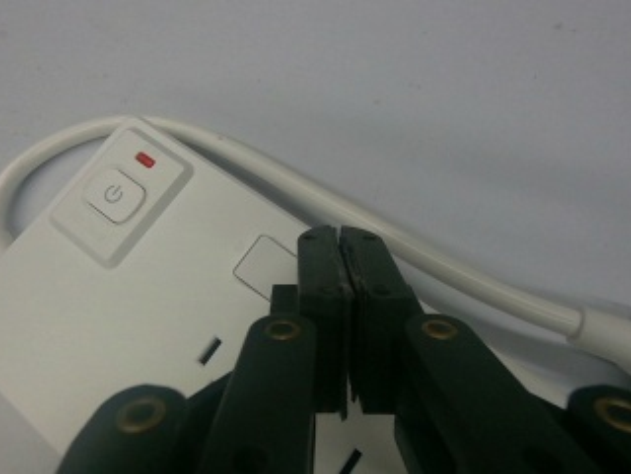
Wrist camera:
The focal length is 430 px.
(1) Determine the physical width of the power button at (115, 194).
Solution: Close to 0.013 m.
